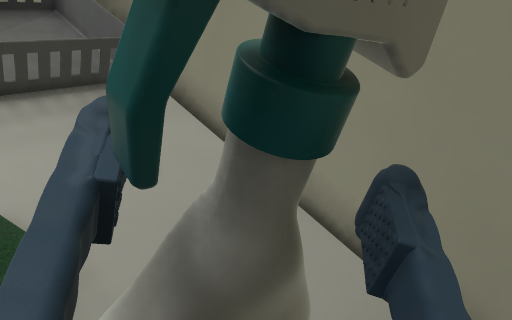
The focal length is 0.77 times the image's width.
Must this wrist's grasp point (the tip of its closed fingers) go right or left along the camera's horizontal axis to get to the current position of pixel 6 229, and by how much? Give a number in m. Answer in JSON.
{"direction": "left", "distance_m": 0.168}

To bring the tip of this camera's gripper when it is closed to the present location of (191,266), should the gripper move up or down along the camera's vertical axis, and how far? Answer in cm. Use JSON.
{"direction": "down", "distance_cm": 2.9}

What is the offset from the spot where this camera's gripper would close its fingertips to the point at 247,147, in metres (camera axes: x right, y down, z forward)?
(-0.002, -0.006, -0.033)

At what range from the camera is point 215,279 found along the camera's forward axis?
0.385 ft

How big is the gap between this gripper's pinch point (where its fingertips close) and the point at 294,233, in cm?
2.6

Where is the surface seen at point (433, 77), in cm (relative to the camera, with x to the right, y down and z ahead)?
(13.7, -6.4, 30.6)

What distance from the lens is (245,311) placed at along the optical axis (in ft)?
0.413

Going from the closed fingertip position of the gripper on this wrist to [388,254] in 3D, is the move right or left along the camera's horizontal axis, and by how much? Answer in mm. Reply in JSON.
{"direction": "right", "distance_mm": 37}

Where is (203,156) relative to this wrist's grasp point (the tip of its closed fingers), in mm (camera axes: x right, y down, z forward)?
(-59, -7, 311)

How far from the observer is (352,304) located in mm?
333

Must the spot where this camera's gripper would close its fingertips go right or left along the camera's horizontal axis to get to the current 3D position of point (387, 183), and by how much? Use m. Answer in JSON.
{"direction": "right", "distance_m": 0.043}

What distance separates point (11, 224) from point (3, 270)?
39 mm

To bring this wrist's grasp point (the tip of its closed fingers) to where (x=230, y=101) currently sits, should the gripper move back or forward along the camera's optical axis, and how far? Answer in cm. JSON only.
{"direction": "back", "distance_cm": 3.6}

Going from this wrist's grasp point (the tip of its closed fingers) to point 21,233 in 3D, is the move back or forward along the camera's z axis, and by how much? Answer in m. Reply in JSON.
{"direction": "forward", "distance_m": 0.131}

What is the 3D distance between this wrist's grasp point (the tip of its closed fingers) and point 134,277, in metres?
0.206

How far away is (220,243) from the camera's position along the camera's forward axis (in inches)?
4.59

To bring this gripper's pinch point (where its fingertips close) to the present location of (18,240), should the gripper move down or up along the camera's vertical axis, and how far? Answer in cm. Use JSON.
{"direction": "down", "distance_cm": 5.0}

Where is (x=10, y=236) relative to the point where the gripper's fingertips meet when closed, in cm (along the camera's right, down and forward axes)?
(-16.3, 4.8, 12.7)
